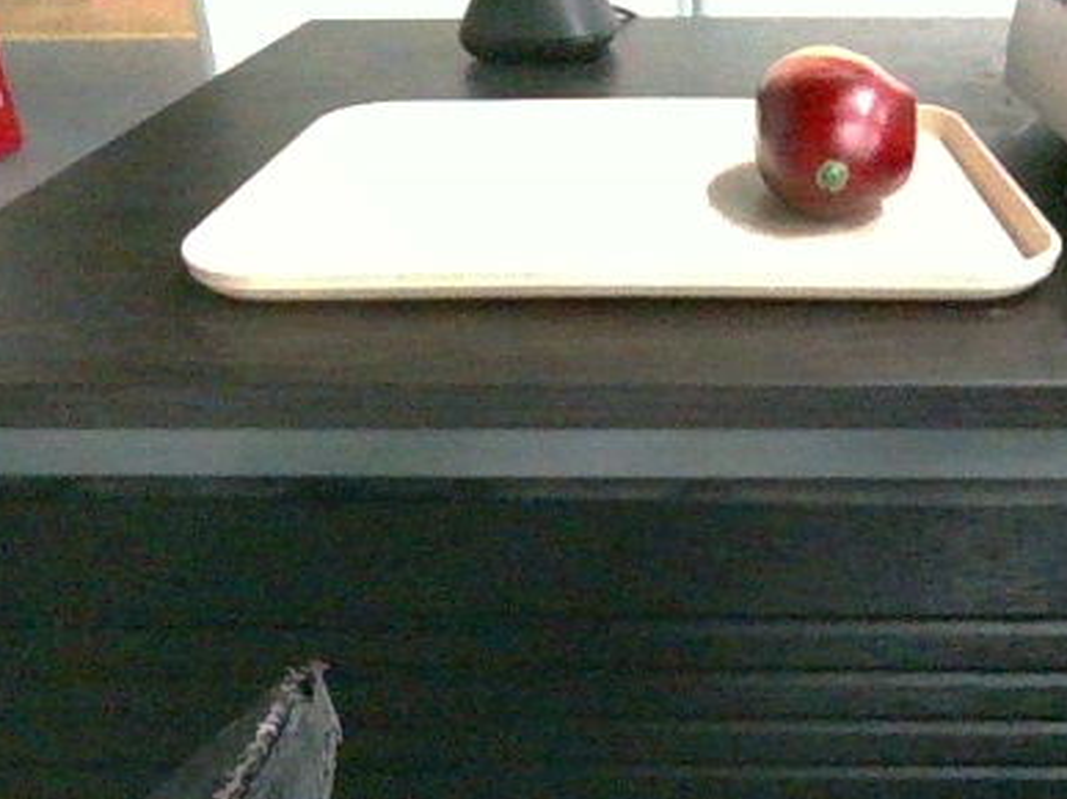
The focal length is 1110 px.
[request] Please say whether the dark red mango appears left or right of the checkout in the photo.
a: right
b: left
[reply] a
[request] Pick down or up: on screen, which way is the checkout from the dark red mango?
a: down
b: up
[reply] a
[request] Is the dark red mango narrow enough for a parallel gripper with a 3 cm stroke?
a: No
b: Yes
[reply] a
